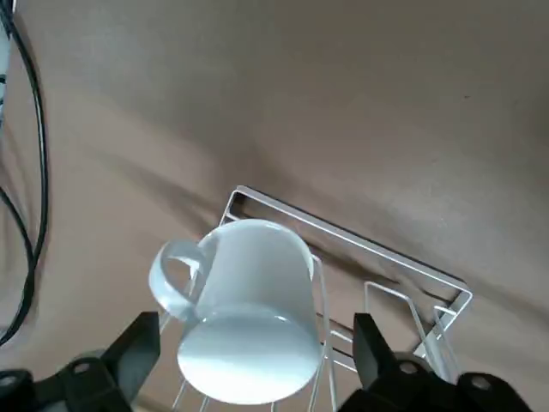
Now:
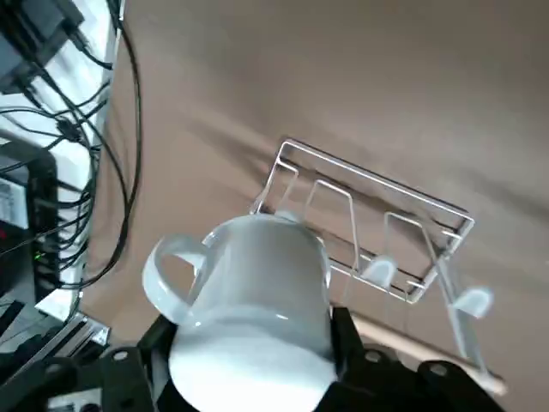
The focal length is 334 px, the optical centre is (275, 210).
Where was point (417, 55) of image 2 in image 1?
[406, 88]
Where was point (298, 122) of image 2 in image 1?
[253, 165]
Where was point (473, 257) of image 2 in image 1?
[469, 336]
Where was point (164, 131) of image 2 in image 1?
[78, 169]
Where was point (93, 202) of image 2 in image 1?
out of view
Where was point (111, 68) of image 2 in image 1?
[3, 82]
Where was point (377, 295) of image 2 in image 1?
[351, 377]
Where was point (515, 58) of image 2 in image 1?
[528, 99]
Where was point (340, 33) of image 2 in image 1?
[309, 54]
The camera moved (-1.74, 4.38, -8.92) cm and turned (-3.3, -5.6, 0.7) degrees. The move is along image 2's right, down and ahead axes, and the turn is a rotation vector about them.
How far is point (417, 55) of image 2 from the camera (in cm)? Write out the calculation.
Same point in image 1: (406, 88)
Lens distortion: small
Without the rotation = (406, 88) rotated by (3.3, 5.6, -0.7) degrees = (447, 58)
Parallax in x = 447 - 417 = 30 px
Pixels from centre = 447 - 275 = 172 px
Depth = (focal length * move right - pixels from centre * move ahead) / parallax = (334 * (-1.74) - 172 * (-8.92)) / 30 = (-581.16 - (-1534.24)) / 30 = 953.08 / 30 = 31.8 cm
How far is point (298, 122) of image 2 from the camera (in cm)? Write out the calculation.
Same point in image 1: (253, 165)
Lens distortion: small
Without the rotation = (253, 165) rotated by (3.3, 5.6, -0.7) degrees = (285, 145)
Parallax in y = 145 - 122 = 23 px
Pixels from centre = 145 - 210 = -65 px
Depth = (focal length * move down - pixels from centre * move ahead) / parallax = (334 * 4.38 - (-65) * (-8.92)) / 23 = (1462.92 - 579.8) / 23 = 883.12 / 23 = 38.4 cm
